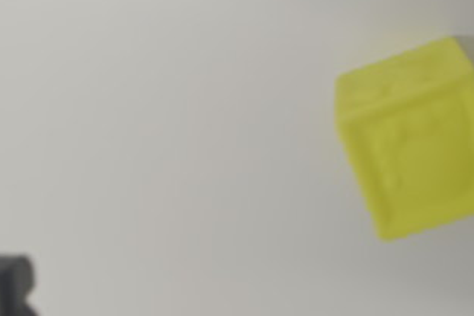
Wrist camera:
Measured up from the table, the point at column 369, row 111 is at 1.8 inches.
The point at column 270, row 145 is 0.0 inches above the table.
